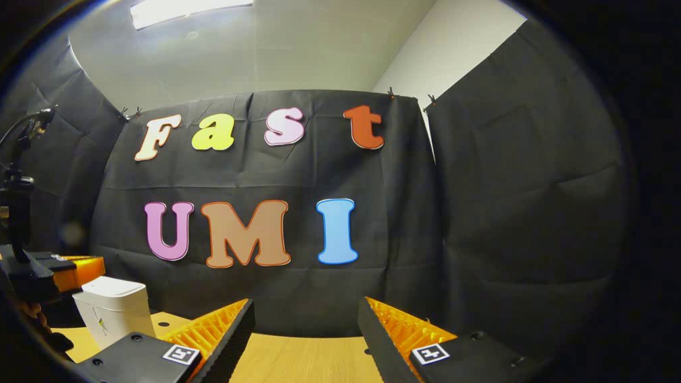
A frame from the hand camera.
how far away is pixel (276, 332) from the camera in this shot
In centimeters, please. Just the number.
70.1

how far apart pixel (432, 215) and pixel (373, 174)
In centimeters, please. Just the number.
33.5

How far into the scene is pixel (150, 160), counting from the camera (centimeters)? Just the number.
88.4

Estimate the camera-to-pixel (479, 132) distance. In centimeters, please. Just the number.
81.1

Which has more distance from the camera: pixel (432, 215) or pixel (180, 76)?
pixel (180, 76)

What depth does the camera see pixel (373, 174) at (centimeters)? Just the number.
97.5

